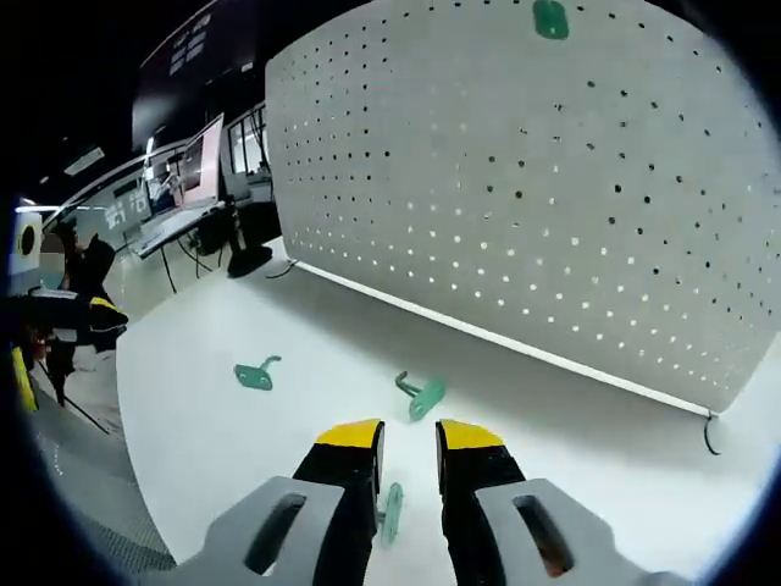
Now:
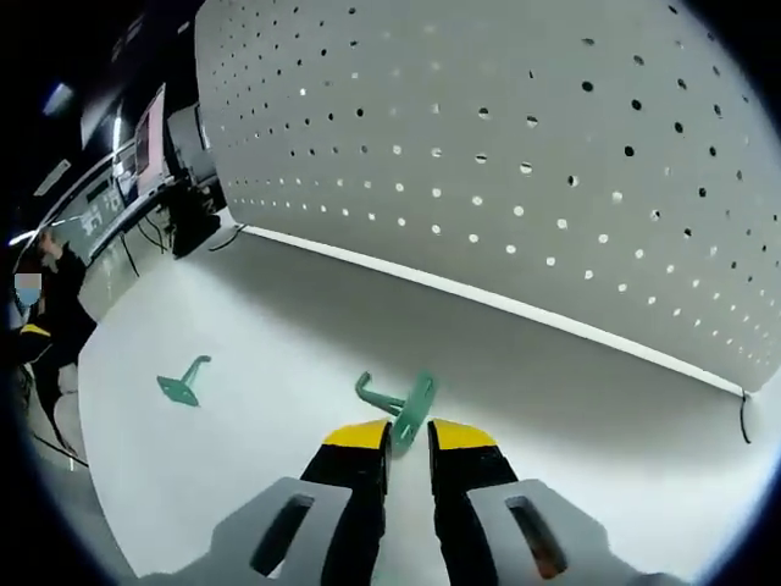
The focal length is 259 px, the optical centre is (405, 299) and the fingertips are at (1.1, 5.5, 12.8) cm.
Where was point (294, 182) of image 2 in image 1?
[342, 228]
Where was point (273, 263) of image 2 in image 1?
[325, 295]
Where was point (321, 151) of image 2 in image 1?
[365, 203]
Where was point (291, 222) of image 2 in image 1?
[337, 262]
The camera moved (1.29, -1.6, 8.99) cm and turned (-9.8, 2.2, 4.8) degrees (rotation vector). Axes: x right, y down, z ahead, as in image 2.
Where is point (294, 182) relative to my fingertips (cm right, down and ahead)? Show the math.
Match in image 1: (342, 228)
Lens distortion: too large to triangulate
Depth ≈ 19.7 cm
Right of the camera ≈ -9.9 cm
Down from the camera ≈ -10.4 cm
Offset = (right, down, depth) − fingertips = (-9.9, -10.4, 19.7) − (1.1, 5.5, 12.8) = (-11.0, -15.9, 6.9) cm
Would the fingertips close on that exact spot? no
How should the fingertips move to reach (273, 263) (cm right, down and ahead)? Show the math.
Match in image 1: (325, 295)
Lens distortion: too large to triangulate
Depth ≈ 24.1 cm
Right of the camera ≈ -13.7 cm
Down from the camera ≈ -3.8 cm
Offset = (right, down, depth) − fingertips = (-13.7, -3.8, 24.1) − (1.1, 5.5, 12.8) = (-14.8, -9.3, 11.3) cm
Would the fingertips close on that exact spot? no
